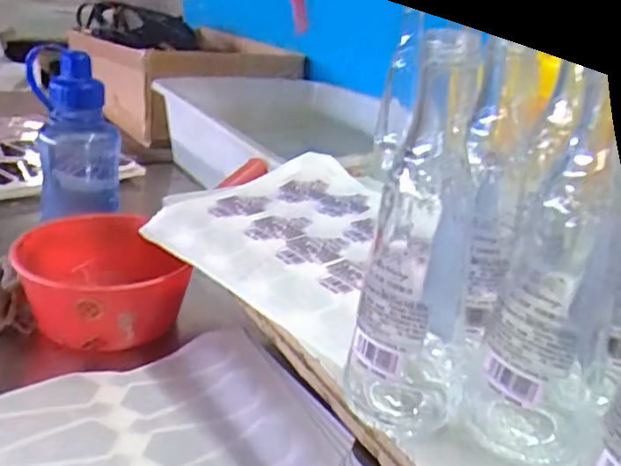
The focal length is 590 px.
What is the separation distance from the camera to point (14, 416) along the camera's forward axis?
47.8 cm

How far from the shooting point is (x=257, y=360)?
0.554 metres

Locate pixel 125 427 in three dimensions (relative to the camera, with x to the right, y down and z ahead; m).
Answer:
(-0.149, 0.157, 0.478)

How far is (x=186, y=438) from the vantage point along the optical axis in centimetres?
47.4

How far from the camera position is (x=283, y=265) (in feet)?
1.719

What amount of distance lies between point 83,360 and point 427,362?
0.366 meters

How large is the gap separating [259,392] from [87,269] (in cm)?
27.7

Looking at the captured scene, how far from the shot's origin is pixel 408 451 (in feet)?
1.068

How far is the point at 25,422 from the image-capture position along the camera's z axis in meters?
0.473

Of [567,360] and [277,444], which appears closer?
[567,360]

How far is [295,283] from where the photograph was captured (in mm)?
494

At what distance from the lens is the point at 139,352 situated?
58.0 cm

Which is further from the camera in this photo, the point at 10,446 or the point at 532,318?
the point at 10,446

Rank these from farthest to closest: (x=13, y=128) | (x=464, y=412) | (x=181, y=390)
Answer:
1. (x=13, y=128)
2. (x=181, y=390)
3. (x=464, y=412)

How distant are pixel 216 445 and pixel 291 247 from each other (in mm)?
186

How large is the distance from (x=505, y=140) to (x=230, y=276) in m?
0.253

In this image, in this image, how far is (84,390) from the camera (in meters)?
0.516

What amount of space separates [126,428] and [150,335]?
0.371ft

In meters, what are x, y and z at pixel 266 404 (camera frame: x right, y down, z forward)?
(-0.038, 0.146, 0.505)

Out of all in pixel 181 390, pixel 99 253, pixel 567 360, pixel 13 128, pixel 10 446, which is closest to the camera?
pixel 567 360

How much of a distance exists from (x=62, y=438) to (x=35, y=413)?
0.040 metres

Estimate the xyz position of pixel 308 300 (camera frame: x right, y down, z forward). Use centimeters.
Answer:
(-0.2, 5.3, 46.9)

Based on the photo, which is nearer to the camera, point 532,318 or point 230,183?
point 532,318
